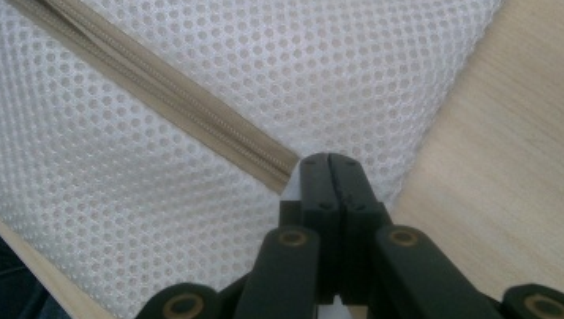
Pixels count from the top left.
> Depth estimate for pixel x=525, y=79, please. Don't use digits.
Four inches.
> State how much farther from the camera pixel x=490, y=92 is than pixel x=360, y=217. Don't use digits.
Two inches.
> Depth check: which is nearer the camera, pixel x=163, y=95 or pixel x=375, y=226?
Pixel x=375, y=226.
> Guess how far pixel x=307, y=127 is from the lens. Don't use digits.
Four inches.
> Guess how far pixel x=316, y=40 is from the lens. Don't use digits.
Four inches.
